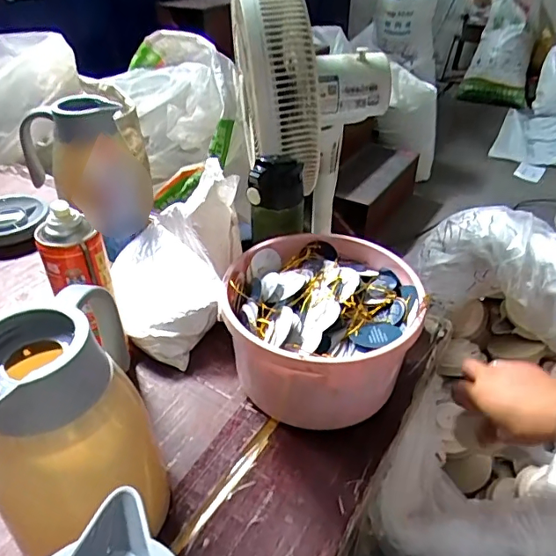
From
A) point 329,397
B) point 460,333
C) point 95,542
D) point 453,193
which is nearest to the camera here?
point 95,542

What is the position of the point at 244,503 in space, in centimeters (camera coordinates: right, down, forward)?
(-3.4, 22.7, 50.7)

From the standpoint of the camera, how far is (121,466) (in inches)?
16.94

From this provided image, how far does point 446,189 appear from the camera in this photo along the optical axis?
2.44 metres

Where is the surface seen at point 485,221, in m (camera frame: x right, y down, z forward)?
(0.303, -0.083, 0.740)

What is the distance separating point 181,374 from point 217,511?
0.19 metres

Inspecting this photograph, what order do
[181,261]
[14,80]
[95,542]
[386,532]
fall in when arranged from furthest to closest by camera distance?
[14,80] > [181,261] > [386,532] > [95,542]

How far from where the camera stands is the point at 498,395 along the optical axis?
516 millimetres

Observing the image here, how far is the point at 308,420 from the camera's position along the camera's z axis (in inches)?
21.89

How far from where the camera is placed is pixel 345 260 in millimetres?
655

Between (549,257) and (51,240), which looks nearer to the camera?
(51,240)

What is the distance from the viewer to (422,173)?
2.38 m

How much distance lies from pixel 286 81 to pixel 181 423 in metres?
0.47

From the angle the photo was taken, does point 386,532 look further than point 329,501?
Yes

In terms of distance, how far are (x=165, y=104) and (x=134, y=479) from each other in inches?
58.31

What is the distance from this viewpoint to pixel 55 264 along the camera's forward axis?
52.5cm

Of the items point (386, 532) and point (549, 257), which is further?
point (549, 257)

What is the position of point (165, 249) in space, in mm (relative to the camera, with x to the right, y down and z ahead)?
(-165, -42, 743)

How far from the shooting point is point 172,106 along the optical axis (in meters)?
1.70

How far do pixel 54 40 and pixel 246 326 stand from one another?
1.11 metres

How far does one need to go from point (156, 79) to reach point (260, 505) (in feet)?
4.86

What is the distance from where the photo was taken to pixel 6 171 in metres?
1.11

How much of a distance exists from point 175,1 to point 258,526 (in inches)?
84.15
